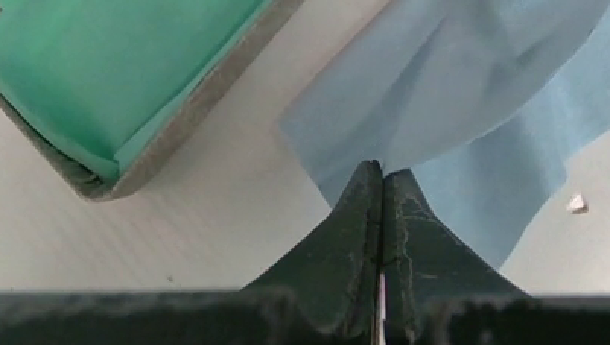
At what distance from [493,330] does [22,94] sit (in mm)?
196

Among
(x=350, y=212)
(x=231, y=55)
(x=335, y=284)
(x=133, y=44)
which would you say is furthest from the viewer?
(x=133, y=44)

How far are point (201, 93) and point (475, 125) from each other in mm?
75

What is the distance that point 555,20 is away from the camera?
0.523 feet

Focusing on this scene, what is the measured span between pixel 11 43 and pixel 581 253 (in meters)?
0.175

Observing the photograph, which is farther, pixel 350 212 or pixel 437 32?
pixel 437 32

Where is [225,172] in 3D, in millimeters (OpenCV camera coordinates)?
(-22, 0, 196)

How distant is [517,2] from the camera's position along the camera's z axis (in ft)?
0.523

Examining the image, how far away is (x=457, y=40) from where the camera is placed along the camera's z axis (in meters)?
0.169

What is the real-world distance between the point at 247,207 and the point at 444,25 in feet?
0.251

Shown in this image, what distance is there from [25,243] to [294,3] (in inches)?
4.49

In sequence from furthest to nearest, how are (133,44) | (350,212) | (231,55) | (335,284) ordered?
(133,44) > (231,55) > (350,212) > (335,284)

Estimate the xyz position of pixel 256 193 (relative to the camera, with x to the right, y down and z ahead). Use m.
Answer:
(-0.013, 0.006, 0.194)

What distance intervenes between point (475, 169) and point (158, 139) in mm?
87

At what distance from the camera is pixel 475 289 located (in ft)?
0.258

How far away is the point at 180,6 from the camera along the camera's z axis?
0.643 feet

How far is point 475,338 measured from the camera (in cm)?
3.2

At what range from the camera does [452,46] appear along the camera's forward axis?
6.66 inches

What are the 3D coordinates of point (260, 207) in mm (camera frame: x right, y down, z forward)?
(-12, 10, 193)

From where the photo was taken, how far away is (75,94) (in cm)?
20.7

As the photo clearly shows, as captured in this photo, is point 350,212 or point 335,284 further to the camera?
point 350,212

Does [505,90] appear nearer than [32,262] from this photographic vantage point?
Yes

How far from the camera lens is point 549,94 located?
0.164 metres
